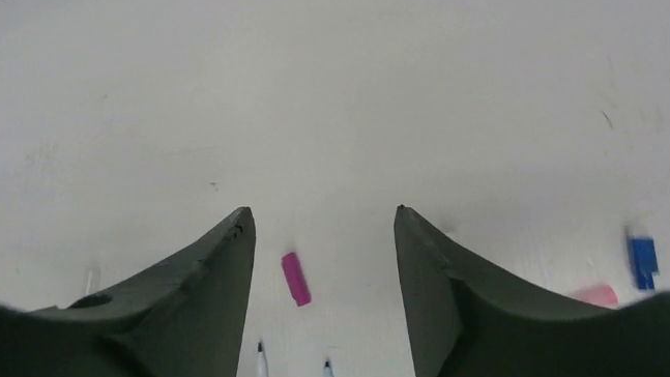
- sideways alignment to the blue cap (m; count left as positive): -0.196
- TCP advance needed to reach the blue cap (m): 0.056
